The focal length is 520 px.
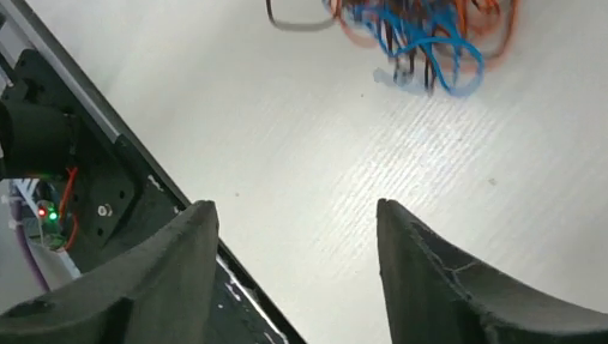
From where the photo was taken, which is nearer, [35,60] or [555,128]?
[555,128]

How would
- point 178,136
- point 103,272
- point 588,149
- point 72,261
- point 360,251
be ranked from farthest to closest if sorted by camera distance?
point 72,261 > point 178,136 > point 360,251 > point 588,149 > point 103,272

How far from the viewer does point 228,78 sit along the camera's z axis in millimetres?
359

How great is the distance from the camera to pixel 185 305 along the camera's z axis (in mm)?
104

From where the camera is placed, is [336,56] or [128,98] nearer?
[336,56]

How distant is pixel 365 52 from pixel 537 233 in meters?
0.137

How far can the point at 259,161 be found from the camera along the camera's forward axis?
1.136ft

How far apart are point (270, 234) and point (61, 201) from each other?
7.94 inches

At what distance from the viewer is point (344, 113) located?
12.34 inches

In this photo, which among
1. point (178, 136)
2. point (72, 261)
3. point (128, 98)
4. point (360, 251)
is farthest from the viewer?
point (72, 261)

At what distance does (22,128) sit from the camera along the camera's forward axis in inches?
15.08

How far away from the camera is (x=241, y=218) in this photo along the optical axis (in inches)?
13.97

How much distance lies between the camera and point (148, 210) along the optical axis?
39.7 cm

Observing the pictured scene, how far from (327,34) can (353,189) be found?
97 millimetres

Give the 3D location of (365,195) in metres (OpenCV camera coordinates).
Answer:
(0.036, 0.014, 0.308)

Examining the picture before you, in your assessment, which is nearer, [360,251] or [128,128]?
[360,251]

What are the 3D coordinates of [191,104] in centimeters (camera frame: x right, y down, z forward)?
(-8.2, -4.9, 37.7)

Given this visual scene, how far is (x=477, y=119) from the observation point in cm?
27.3

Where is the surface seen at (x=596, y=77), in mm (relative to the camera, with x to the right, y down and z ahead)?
(139, -45, 245)

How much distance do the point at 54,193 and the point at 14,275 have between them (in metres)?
0.107

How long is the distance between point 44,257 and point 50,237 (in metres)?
0.042

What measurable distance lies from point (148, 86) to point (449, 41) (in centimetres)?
23.5

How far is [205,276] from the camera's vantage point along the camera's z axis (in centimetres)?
12.4
